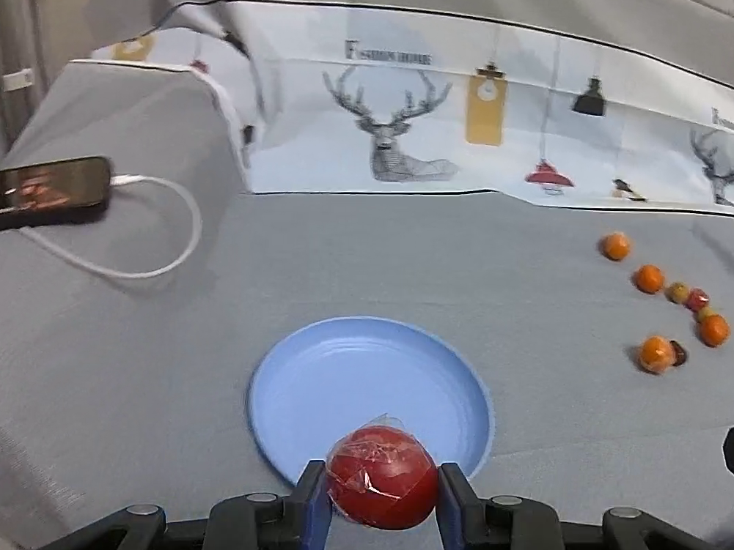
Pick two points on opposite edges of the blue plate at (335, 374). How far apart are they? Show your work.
Real size ≈ 20.0 cm
Edges: (248, 401), (488, 394)
Apparent size = √((488 − 248)² + (401 − 394)²) = 240 px
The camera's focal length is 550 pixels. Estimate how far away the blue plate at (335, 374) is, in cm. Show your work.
Distance = focal length × real size ÷ apparent size = 550 × 20.0 ÷ 240 = 45.8 cm
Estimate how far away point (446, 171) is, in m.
0.741
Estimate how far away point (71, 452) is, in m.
0.268
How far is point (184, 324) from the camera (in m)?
0.411
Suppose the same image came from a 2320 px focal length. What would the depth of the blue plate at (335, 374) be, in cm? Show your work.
Distance = focal length × real size ÷ apparent size = 2320 × 20.0 ÷ 240 = 193.3 cm
